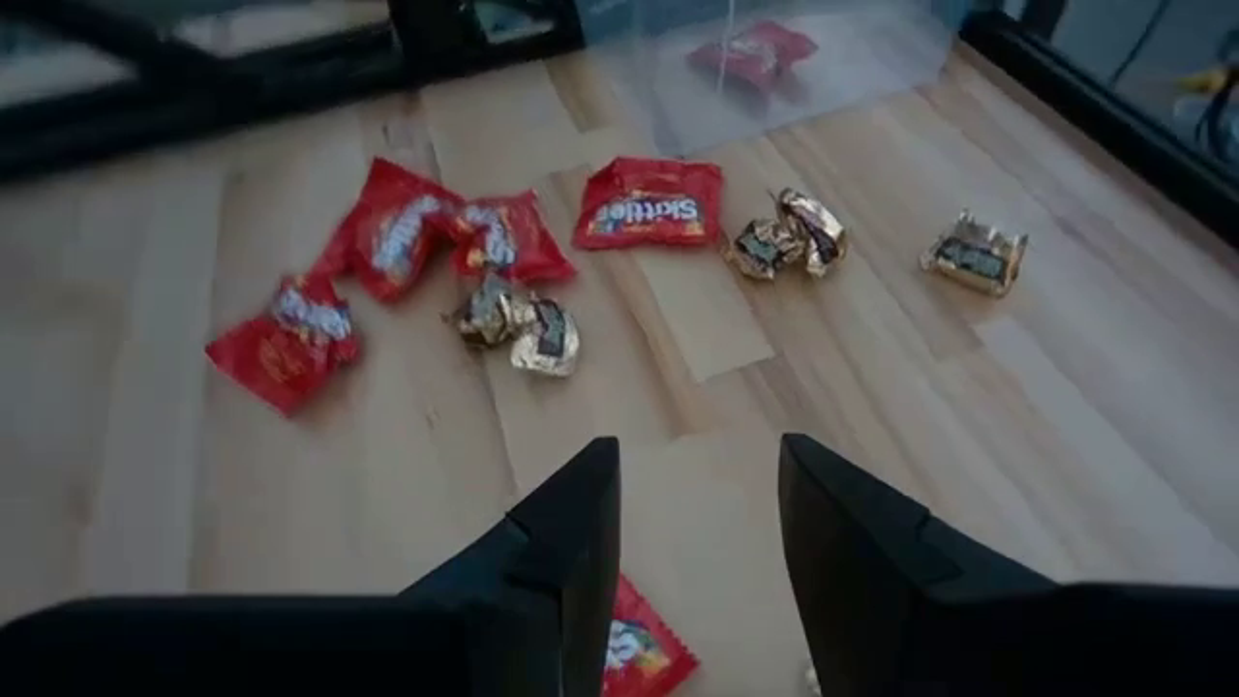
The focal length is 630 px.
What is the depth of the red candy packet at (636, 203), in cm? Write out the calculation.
True span: about 7.8 cm
Opposite edges: (583, 203), (719, 203)
Apparent span = 719 - 583 = 136 px
Depth = focal length * true span / apparent span = 630 * 7.8 / 136 = 36.1 cm
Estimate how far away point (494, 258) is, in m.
0.32
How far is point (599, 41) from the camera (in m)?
0.46
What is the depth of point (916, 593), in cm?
5.9
